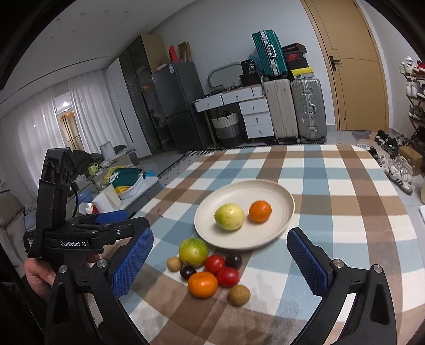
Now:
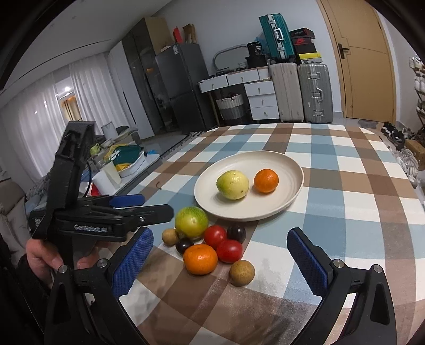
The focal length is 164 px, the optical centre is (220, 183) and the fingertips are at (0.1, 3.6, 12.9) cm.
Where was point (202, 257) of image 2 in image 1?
[204, 283]
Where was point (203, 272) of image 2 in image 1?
[206, 295]
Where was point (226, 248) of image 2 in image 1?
[225, 274]
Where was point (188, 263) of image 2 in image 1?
[193, 288]
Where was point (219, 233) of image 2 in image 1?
[218, 262]
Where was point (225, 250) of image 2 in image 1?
[224, 277]
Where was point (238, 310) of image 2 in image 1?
[237, 326]
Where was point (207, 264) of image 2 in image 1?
[209, 289]
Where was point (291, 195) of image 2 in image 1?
[283, 223]
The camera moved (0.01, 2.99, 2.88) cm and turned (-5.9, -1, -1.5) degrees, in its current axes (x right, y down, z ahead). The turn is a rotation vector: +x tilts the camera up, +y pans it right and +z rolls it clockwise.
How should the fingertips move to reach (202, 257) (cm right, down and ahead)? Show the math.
Match in image 1: (204, 283)
Lens distortion: too large to triangulate
Depth ≈ 18.8 cm
Right of the camera ≈ -2.3 cm
Down from the camera ≈ 9.2 cm
From the fingertips = (right, down, depth) - fingertips = (-2.3, 9.2, 18.8) - (0.1, 3.6, 12.9) = (-2.4, 5.6, 5.9) cm
Between the fingers? no
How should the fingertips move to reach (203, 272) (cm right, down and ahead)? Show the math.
Match in image 1: (206, 295)
Lens distortion: too large to triangulate
Depth ≈ 18.4 cm
Right of the camera ≈ -2.1 cm
Down from the camera ≈ 11.2 cm
From the fingertips = (right, down, depth) - fingertips = (-2.1, 11.2, 18.4) - (0.1, 3.6, 12.9) = (-2.2, 7.6, 5.5) cm
Between the fingers? no
